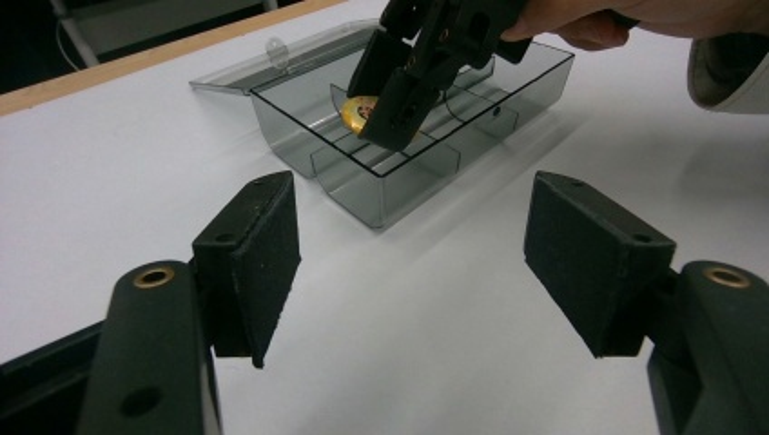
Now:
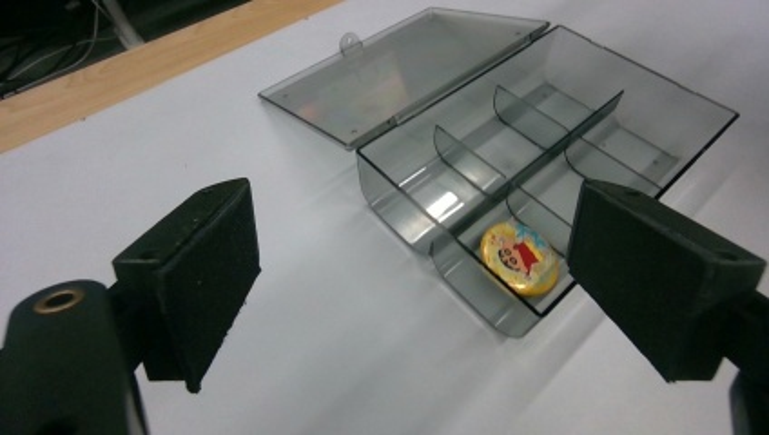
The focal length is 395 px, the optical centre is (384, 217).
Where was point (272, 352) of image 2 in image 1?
[166, 257]
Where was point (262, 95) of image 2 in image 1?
[192, 82]
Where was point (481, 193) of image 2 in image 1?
hidden
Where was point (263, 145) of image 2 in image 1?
[188, 117]
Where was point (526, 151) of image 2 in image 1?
hidden
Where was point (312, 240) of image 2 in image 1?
[218, 177]
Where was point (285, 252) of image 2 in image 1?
[192, 187]
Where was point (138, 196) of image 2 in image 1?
[68, 157]
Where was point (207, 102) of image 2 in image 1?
[144, 92]
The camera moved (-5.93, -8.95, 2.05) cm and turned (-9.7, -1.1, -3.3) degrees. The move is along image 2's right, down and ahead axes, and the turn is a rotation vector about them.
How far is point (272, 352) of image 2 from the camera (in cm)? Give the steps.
Match in image 1: (166, 257)
Lens distortion: small
Corrected for the turn = (166, 257) rotated by (9.7, 1.1, 3.3) degrees = (176, 178)
Disparity in y = 178 − 352 = -174 px
Pixels from centre = 178 − 217 = -39 px
Depth = (focal length × move down − pixels from centre × move ahead) ÷ disparity = (395 × (-8.95) − (-39) × 2.05) ÷ (-174) = (-3535.25 − (-79.95)) ÷ (-174) = -3455.3 ÷ (-174) = 19.9 cm
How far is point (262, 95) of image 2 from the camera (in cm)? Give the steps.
Match in image 1: (192, 82)
Lens distortion: small
Corrected for the turn = (192, 82) rotated by (9.7, 1.1, 3.3) degrees = (197, -8)
Disparity in y = -8 − 95 = -103 px
Pixels from centre = -8 − 217 = -225 px
Depth = (focal length × move down − pixels from centre × move ahead) ÷ disparity = (395 × (-8.95) − (-225) × 2.05) ÷ (-103) = (-3535.25 − (-461.25)) ÷ (-103) = -3074 ÷ (-103) = 29.8 cm
